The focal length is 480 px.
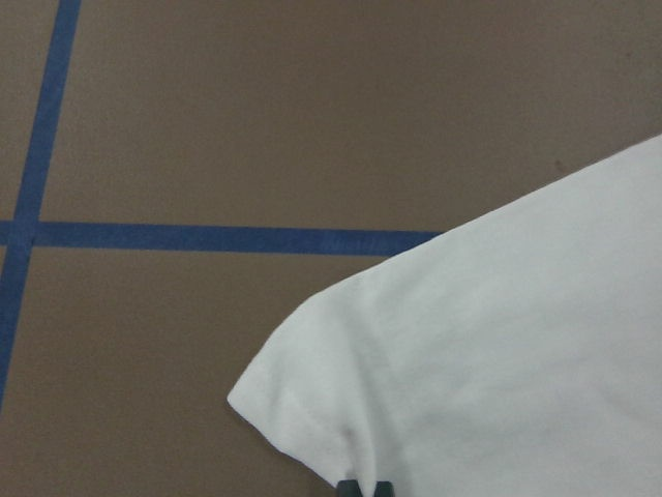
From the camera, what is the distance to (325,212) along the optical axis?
184mm

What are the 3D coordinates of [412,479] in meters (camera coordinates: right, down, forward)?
(0.026, 0.075, 0.157)

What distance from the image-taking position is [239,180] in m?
0.188

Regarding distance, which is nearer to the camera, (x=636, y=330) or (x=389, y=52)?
(x=636, y=330)

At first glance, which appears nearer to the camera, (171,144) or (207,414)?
(207,414)

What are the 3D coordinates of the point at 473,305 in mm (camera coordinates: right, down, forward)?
(51, 20, 172)

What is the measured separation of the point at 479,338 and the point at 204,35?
0.544 feet

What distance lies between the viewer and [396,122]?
0.631ft

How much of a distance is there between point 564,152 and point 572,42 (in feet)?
0.165

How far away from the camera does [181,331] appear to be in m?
0.174

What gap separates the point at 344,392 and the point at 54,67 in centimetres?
18.0

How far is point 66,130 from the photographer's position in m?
0.196

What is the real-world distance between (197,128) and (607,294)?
0.550ft

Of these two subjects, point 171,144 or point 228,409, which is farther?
point 171,144

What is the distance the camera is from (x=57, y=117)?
0.197 meters

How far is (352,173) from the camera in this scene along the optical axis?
0.615 ft

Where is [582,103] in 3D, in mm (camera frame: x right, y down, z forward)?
(100, -59, 192)

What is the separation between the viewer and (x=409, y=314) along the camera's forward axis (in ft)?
0.558

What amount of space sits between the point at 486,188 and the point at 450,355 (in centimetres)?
6.5

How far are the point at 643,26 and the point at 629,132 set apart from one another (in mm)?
50

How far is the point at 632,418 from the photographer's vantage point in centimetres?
16.1
